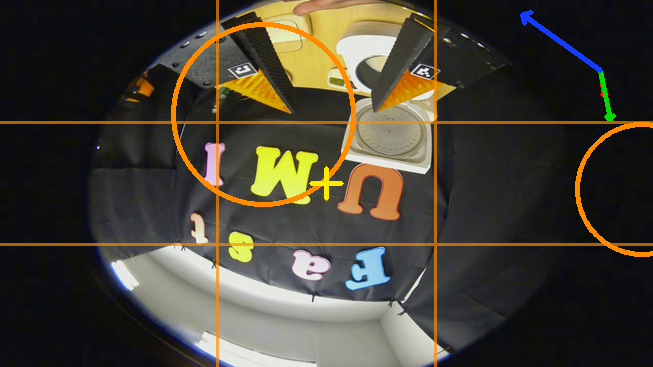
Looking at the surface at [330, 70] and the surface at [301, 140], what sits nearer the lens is the surface at [330, 70].
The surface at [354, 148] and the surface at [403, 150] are 128 mm apart.
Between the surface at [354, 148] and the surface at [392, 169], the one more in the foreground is the surface at [354, 148].
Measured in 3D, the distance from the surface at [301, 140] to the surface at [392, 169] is 509 mm.
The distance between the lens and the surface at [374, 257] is 845 mm.
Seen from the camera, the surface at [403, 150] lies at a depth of 371 mm.
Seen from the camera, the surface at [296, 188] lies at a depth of 872 mm.
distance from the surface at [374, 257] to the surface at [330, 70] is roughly 1104 mm
